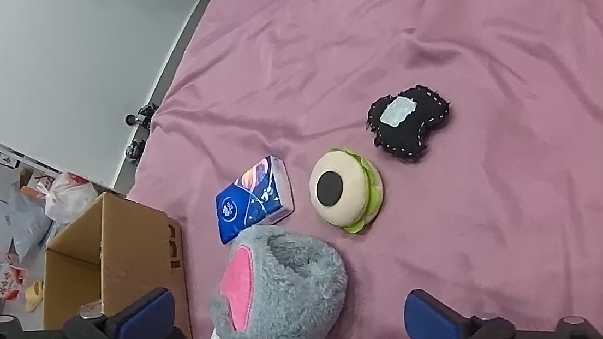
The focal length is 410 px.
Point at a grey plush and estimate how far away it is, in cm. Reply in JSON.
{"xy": [280, 301], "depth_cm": 22.6}
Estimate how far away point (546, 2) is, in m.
0.225
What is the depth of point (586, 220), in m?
0.176
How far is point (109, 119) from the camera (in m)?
1.365
